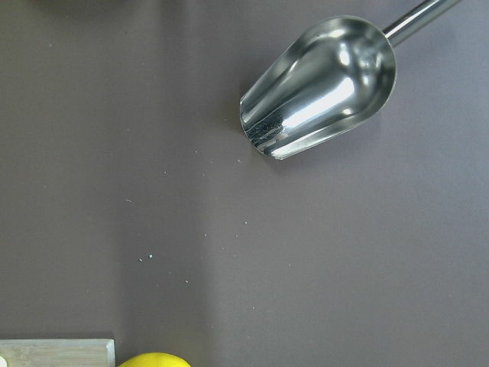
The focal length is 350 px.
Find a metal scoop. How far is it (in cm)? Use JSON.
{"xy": [333, 78], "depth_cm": 32.2}
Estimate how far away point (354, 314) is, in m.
0.358
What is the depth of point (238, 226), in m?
0.358
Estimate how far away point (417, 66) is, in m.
0.350
